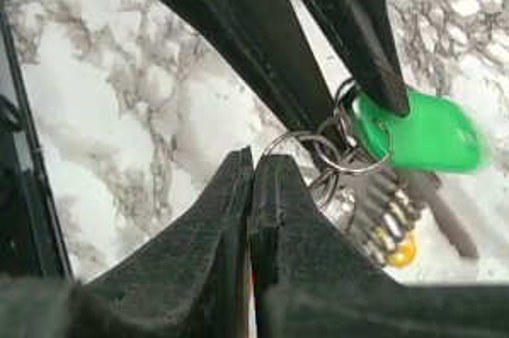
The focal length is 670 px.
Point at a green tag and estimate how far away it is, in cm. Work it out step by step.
Position in the image: (434, 138)
Edges: (416, 168), (421, 93)
Size in the image = sqrt((421 - 416)^2 + (168 - 93)^2) = 75 px
Actual size ≈ 1.9 cm
Distance = focal length * actual size / size in the image = 670 * 1.9 / 75 = 17.0 cm
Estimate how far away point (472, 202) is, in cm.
43.3
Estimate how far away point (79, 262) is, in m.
0.47
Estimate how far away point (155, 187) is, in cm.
49.8
